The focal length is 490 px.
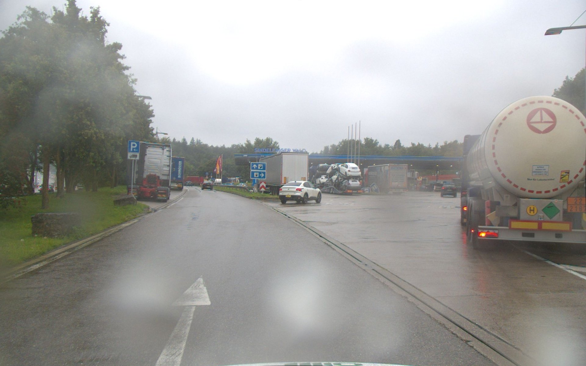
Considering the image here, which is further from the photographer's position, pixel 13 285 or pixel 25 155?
pixel 25 155

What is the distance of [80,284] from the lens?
726 cm

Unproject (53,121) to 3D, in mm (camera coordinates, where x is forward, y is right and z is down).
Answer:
(18946, -9391, -2149)

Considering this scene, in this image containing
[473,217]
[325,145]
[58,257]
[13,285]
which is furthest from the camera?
[325,145]

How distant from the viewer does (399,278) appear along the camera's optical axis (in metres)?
7.94

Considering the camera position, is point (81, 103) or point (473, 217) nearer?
point (473, 217)

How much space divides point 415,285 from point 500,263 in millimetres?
3352

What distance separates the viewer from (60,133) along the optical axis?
1918 cm

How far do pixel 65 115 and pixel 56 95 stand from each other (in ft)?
2.55

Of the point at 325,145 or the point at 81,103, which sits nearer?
the point at 81,103

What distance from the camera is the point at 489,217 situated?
386 inches

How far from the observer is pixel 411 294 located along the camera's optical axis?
7.00 m

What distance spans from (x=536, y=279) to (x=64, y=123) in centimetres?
1612

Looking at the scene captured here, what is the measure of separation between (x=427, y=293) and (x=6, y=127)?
52.3ft

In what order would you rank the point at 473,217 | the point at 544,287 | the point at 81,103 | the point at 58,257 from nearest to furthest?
the point at 544,287 → the point at 473,217 → the point at 58,257 → the point at 81,103

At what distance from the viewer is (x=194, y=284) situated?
724cm

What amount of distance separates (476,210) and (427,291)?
12.1 ft

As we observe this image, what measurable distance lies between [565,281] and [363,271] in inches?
126

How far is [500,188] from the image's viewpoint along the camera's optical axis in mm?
10693

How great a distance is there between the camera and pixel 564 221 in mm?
9593

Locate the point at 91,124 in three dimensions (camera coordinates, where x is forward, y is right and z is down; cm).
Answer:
(1841, -770, -196)

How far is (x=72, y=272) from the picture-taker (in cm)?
820

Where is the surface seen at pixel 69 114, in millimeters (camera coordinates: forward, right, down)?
(18768, -8713, -2368)
